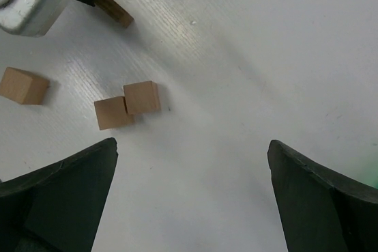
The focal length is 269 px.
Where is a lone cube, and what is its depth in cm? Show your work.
Pixel: (22, 85)
Opposite edges: (17, 103), (29, 71)
Apparent span = sqrt((29 - 17)^2 + (103 - 71)^2) = 34 px
True span: about 3.4 cm
Depth = focal length * true span / apparent span = 269 * 3.4 / 34 = 26.9 cm
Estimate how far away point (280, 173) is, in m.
0.125
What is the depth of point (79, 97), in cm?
29.7
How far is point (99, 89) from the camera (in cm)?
29.7
